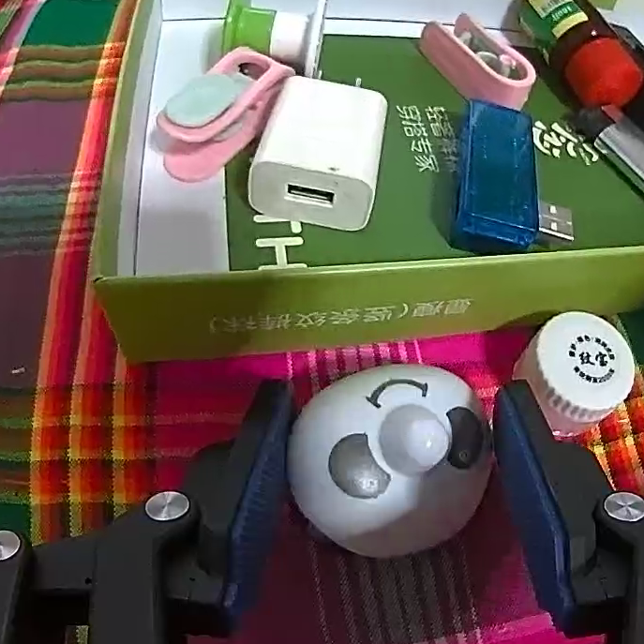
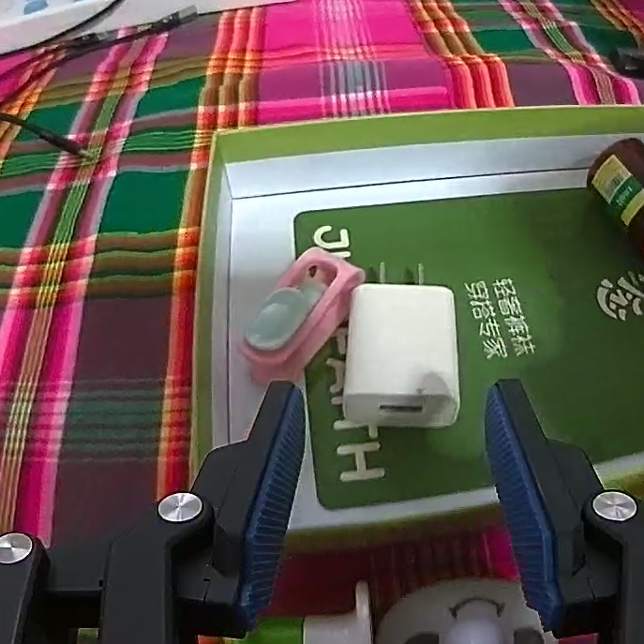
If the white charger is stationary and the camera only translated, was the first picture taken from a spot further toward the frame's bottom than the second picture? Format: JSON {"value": "yes"}
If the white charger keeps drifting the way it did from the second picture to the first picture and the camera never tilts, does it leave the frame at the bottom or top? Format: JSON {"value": "top"}
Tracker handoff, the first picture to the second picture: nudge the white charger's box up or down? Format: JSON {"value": "down"}
